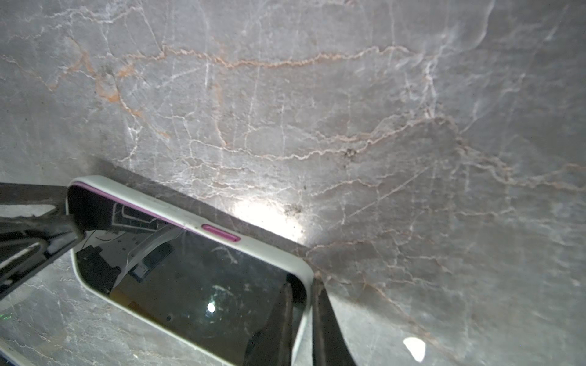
Query: distance left right from fingers to the white-edged phone?
Result: 5.9 centimeters left.
Query: Quick one: depth of the white-edged phone?
Result: 11.5 centimeters.
